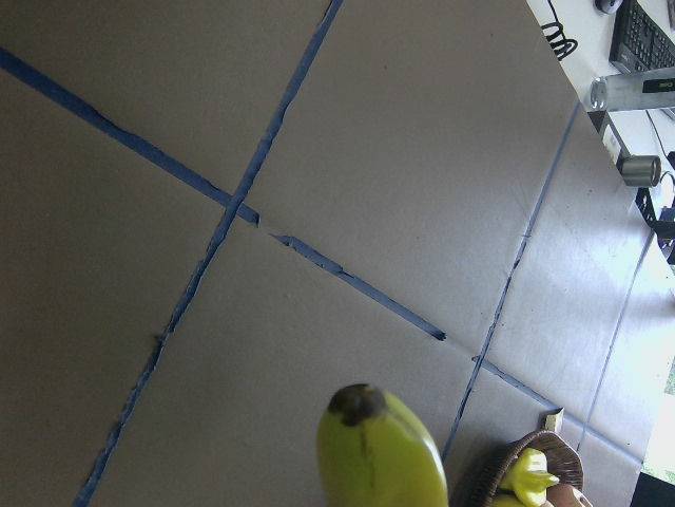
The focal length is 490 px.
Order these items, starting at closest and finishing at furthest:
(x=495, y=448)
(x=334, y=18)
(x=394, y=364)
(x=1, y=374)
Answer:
(x=1, y=374) < (x=334, y=18) < (x=394, y=364) < (x=495, y=448)

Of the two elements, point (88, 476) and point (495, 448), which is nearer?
point (88, 476)

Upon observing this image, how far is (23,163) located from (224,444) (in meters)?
0.247

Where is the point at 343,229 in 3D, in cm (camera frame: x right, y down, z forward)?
(0.5, -2.4, 44.2)

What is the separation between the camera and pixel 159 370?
0.347m

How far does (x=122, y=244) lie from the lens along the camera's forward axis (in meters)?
0.320

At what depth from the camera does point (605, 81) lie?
3.013 ft

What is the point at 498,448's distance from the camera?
674mm

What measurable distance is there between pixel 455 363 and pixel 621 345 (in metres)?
0.534

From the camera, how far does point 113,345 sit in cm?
32.4

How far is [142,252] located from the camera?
32.9 cm

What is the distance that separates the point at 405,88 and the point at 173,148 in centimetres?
23.9

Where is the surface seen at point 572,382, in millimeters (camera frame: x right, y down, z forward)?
(385, 208, 806)

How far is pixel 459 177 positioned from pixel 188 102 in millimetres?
314

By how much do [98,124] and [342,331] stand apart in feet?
0.867

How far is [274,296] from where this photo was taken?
0.402m

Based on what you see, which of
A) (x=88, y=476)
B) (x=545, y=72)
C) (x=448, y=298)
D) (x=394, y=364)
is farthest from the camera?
(x=545, y=72)

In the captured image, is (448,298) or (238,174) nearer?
(238,174)

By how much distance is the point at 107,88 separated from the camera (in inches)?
11.88

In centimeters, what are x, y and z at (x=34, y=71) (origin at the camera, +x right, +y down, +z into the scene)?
(-17.2, -10.5, 27.6)

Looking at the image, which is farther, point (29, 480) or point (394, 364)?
point (394, 364)

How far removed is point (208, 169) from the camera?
351mm

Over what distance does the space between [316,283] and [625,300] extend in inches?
29.30
